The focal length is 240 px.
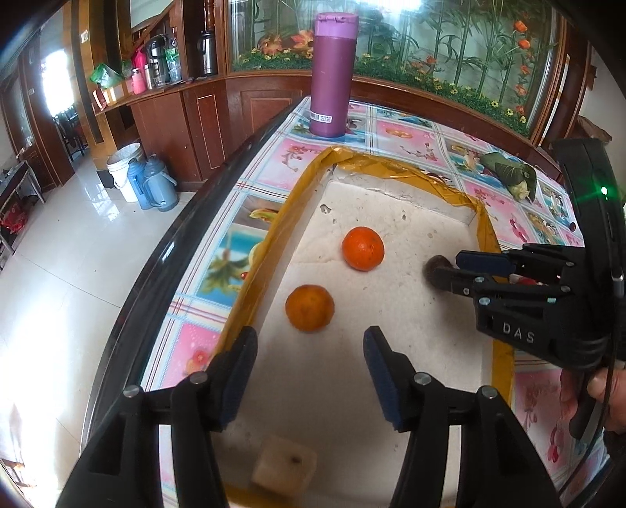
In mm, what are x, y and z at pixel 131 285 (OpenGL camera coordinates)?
(-924, -85, -1001)

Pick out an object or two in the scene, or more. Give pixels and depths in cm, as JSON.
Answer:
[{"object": "dull orange mandarin", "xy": [310, 308], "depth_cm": 14.6}]

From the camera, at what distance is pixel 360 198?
24.4 cm

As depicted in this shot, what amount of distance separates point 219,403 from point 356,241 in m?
0.147

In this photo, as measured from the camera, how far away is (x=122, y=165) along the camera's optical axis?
1093 mm

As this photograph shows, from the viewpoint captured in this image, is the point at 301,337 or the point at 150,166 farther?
the point at 150,166

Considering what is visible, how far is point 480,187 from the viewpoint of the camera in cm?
30.6

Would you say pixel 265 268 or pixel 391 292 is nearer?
pixel 265 268

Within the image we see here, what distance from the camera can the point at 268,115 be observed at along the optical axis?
3.590 ft

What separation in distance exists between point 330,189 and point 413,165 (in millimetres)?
163

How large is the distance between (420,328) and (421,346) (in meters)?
0.015

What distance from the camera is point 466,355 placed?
155mm

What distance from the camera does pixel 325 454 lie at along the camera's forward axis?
11.7cm

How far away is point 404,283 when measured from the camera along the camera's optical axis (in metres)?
0.192

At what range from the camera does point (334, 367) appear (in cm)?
15.1

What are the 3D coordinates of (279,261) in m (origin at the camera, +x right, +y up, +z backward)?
(-0.021, 0.006, -0.174)

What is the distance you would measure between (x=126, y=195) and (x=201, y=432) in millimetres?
1884

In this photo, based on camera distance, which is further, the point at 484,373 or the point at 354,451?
the point at 484,373
